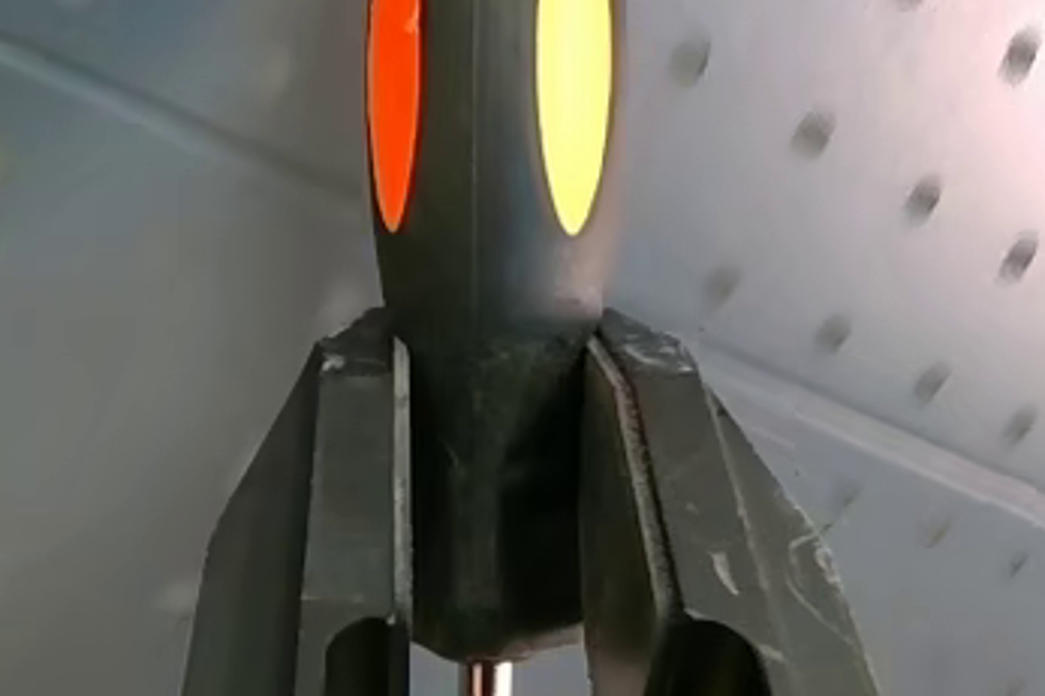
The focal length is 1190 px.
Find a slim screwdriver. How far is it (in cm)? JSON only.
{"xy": [492, 164], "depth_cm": 10.7}
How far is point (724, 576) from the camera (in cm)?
8.3
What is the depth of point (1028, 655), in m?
0.24
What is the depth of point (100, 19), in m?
0.14
